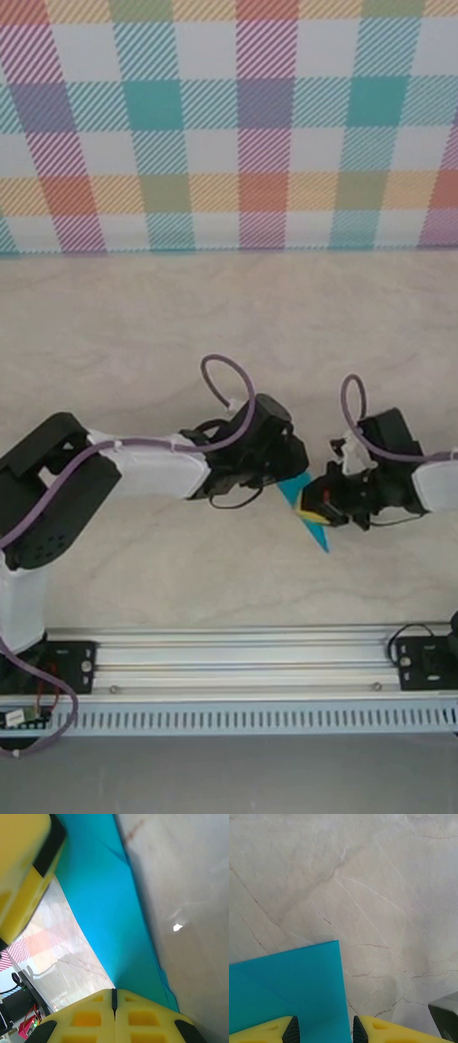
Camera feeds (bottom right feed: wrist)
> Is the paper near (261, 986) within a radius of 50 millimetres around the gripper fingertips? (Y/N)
Y
